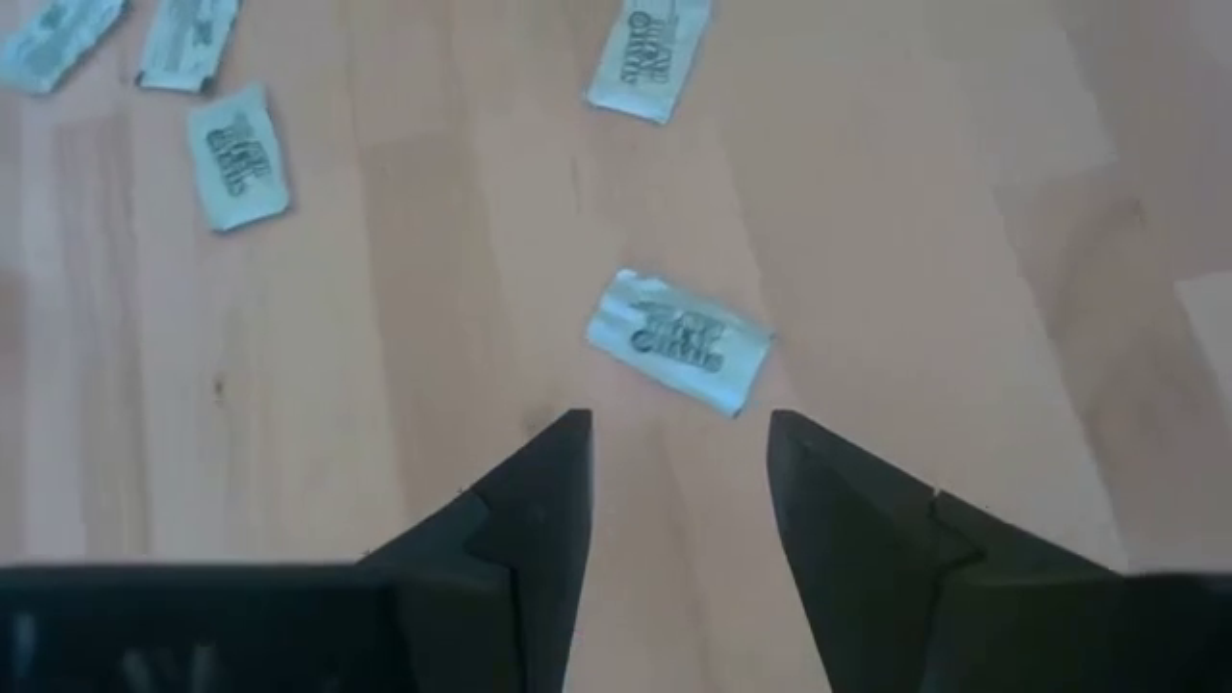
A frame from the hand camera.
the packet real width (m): 0.03
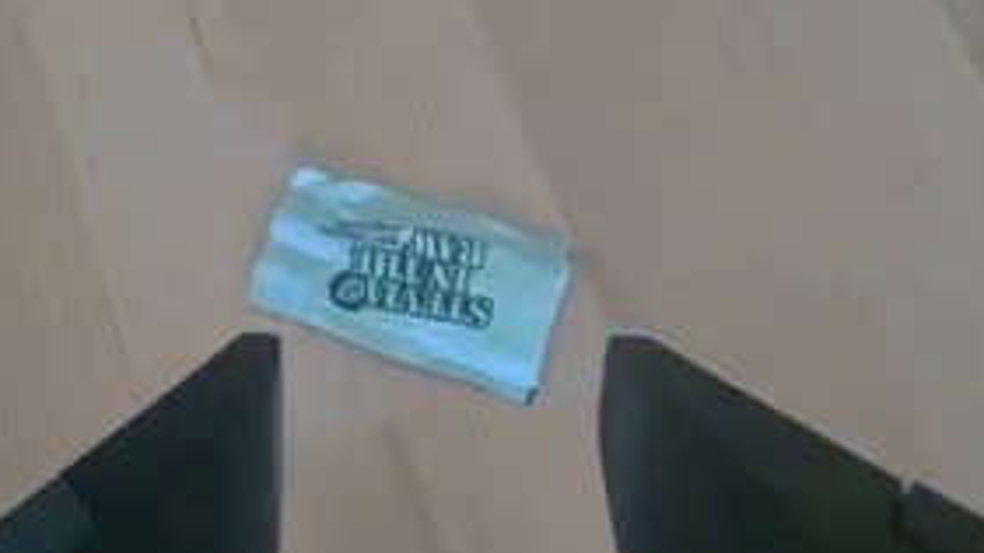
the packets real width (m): 0.03
